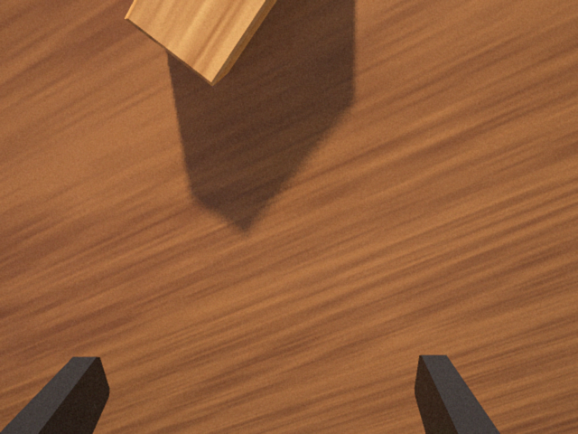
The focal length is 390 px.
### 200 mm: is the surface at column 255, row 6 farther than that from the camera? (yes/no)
No

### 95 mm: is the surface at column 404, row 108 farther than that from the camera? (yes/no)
Yes

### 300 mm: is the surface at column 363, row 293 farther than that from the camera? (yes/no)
No

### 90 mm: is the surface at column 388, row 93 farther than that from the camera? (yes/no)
Yes

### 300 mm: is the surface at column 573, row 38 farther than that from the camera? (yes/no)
No

